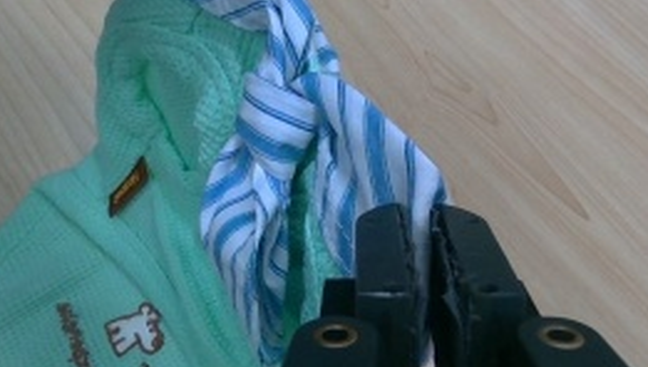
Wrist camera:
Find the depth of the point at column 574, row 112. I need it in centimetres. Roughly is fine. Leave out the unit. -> 31
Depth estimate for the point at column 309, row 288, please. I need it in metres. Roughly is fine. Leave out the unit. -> 0.10
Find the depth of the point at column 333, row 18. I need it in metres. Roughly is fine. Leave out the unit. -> 0.32
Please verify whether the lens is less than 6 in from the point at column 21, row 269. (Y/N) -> N
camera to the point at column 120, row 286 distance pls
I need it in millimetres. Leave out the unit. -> 241
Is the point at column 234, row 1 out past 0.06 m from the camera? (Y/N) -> Y
